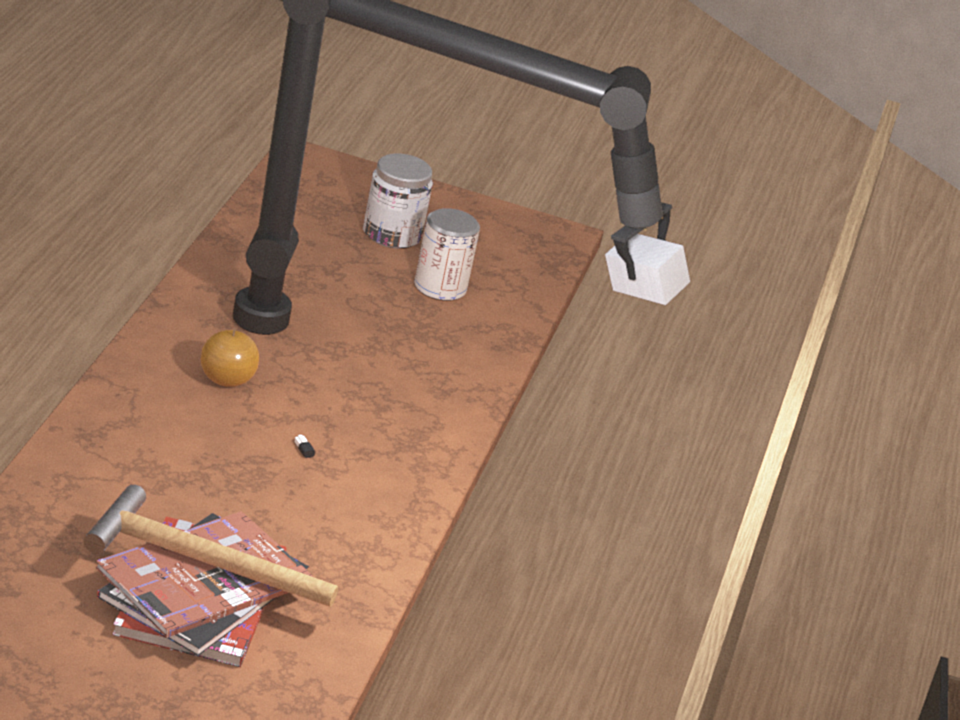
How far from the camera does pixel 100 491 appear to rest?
9.929 ft

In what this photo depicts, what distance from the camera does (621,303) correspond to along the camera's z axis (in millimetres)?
4983

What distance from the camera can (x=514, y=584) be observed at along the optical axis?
4.155m

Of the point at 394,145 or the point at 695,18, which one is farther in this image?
the point at 695,18

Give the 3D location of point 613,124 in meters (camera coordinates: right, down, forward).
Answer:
(0.164, -0.290, 3.145)

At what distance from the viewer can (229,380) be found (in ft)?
10.605

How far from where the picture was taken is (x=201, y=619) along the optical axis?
2806mm

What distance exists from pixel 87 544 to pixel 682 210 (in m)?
2.689

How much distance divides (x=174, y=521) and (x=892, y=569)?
1.776 m

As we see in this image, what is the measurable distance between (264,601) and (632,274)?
0.696 meters

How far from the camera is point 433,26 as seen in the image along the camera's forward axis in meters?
3.136

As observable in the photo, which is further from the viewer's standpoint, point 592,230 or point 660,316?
point 660,316

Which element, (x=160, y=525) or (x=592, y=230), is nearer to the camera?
(x=160, y=525)

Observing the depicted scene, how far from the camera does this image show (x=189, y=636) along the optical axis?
279.1 cm

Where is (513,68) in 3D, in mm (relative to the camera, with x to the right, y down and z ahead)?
(41, -358, 3139)

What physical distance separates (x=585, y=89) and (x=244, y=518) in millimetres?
676

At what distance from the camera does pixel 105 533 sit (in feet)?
9.387

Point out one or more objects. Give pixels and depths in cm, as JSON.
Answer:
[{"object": "plug", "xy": [305, 447], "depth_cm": 315.9}, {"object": "hammer", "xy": [199, 549], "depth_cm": 287.5}]
